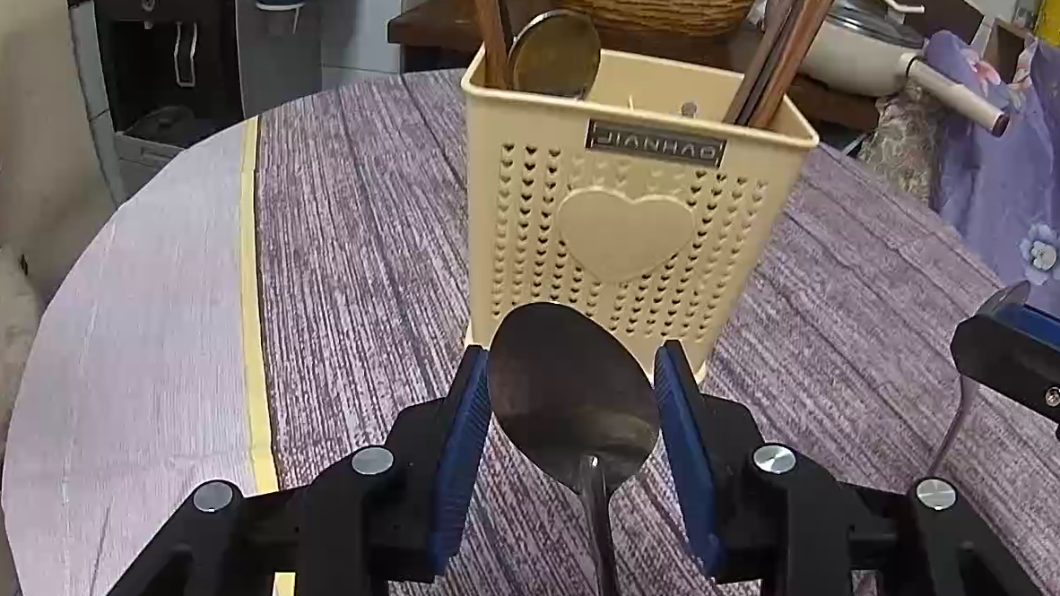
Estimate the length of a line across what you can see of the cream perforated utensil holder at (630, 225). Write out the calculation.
True size ≈ 13.0 cm
Opposite edges: (467, 184), (769, 234)
Apparent size = √((769 − 467)² + (234 − 184)²) = 306 px
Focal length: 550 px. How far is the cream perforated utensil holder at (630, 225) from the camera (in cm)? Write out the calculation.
Distance from the camera = focal length × true size / apparent size = 550 × 13.0 / 306 = 23.4 cm
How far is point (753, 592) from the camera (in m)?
0.189
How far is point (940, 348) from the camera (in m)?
0.334
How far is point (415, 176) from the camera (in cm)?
42.2
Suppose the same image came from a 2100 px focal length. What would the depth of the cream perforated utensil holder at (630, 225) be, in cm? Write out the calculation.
Distance from the camera = focal length × true size / apparent size = 2100 × 13.0 / 306 = 89.2 cm
